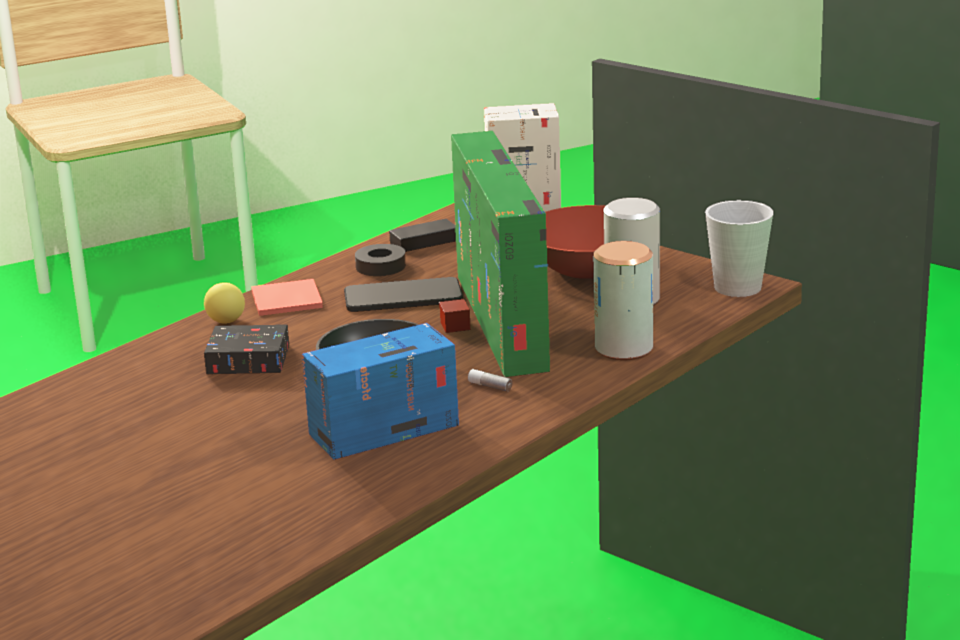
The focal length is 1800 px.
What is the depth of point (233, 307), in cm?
214.8
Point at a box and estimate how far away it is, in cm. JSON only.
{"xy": [247, 349], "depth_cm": 203.4}
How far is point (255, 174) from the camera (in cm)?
459.8
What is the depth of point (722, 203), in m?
2.200
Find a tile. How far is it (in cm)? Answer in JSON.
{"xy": [286, 297], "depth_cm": 222.0}
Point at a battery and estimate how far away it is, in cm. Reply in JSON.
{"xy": [490, 380], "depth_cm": 197.3}
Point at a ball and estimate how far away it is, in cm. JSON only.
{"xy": [224, 303], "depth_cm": 214.3}
